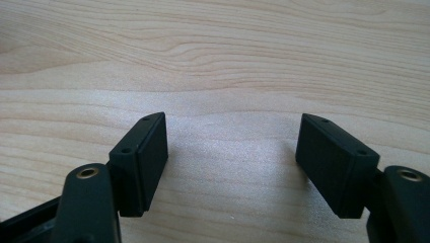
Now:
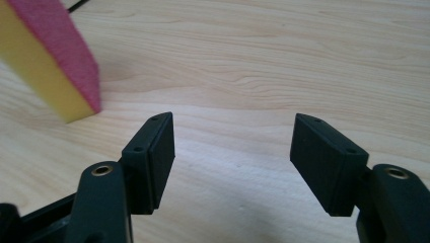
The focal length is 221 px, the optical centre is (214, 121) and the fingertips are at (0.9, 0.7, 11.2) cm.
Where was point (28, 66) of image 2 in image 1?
out of view
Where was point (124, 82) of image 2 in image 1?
[1, 58]
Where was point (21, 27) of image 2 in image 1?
out of view
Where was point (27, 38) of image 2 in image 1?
out of view
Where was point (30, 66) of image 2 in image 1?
out of view
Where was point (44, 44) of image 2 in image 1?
out of view
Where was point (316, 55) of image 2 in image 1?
[278, 11]
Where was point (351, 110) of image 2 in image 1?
[323, 85]
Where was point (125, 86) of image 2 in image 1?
[2, 64]
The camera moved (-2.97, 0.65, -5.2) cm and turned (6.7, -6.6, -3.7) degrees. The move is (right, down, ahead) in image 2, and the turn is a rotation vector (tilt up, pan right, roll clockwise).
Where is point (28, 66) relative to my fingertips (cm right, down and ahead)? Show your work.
Match in image 1: out of view, so can't triangulate
Estimated depth ≈ 13.7 cm
Right of the camera = (x − centre x) × depth / focal length = (28 − 214) × 13.7 / 221 = -11.5 cm
Down from the camera = (y − centre y) × depth / focal length = (66 − 121) × 13.7 / 221 = -3.4 cm
Offset = (right, down, depth) − fingertips = (-11.5, -3.4, 13.7) − (0.9, 0.7, 11.2) = (-12.4, -4.1, 2.5) cm
Would closing now pinch that exact spot? no
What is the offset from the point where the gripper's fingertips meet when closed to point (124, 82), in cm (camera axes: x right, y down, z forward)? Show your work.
Match in image 1: (1, 58)
Lens distortion: small
Corrected for the turn = (1, 58) rotated by (-6.7, 6.6, 3.7) degrees = (53, 78)
Disparity in x = 53 − 124 = -71 px
Pixels from centre = 53 − 214 = -161 px
Depth = (focal length × move right − pixels from centre × move ahead) / disparity = (221 × (-2.97) − (-161) × (-5.2)) / (-71) = (-656.37 − 837.2) / (-71) = -1493.57 / (-71) = 21.0 cm
Right of the camera = (x − centre x) × depth / focal length = (124 − 214) × 21.0 / 221 = -8.6 cm
Down from the camera = (y − centre y) × depth / focal length = (82 − 121) × 21.0 / 221 = -3.7 cm
Offset = (right, down, depth) − fingertips = (-8.6, -3.7, 21.0) − (0.9, 0.7, 11.2) = (-9.5, -4.4, 9.8) cm
Would closing now pinch that exact spot? no
